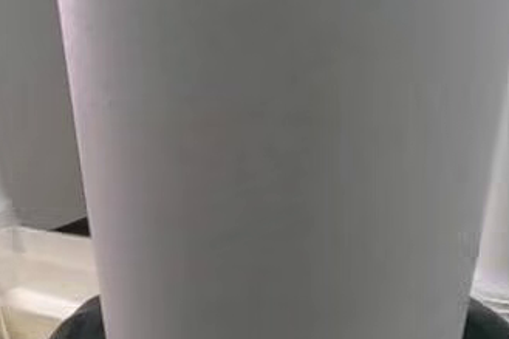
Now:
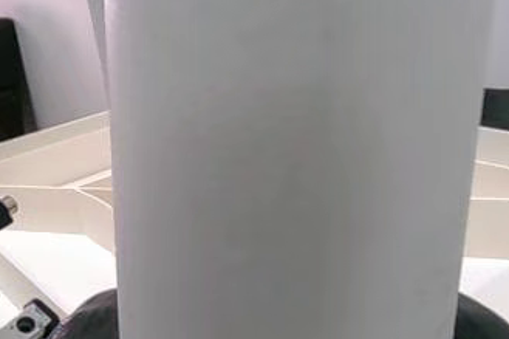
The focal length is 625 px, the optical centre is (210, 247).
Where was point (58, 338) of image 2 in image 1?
on the gripper
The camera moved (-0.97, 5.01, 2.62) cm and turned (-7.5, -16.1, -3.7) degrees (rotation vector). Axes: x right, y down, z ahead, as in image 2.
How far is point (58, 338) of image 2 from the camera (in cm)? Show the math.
Same point in image 1: it moves with the camera, so can't triangulate
Estimated depth ≈ 6.9 cm
